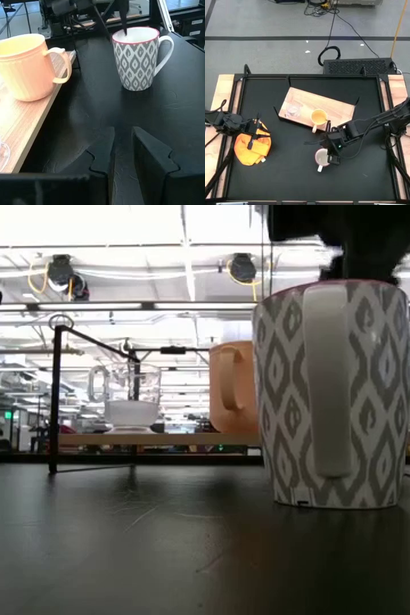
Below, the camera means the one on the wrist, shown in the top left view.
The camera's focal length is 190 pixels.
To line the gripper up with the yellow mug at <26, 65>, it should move 13 cm left and 2 cm up.
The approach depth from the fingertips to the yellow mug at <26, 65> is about 17 cm.
